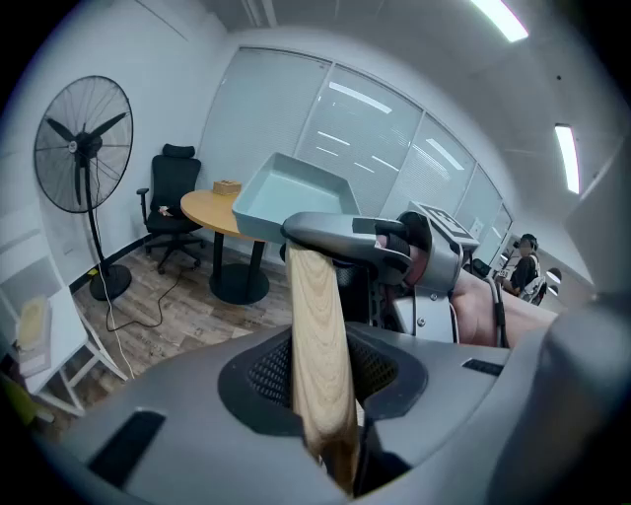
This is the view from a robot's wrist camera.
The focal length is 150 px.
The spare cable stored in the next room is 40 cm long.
How much farther than the spot located at x=319, y=335 is point x=211, y=129 from the camera? Report lengths in cm.
95.5cm
Estimate depth: point x=438, y=171. Report lengths in cm.
129.4cm
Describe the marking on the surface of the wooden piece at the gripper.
It has a curved, wavy wood grain pattern.
What is the distance between the camera and point x=327, y=261? Report lengths in cm.
12.1cm
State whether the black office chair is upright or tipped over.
The black office chair is upright.
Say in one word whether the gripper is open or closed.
Closed
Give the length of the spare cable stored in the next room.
The spare cable is 40 cm long.
What's the depth to point x=255, y=305? Report lengths in cm.
110.9cm
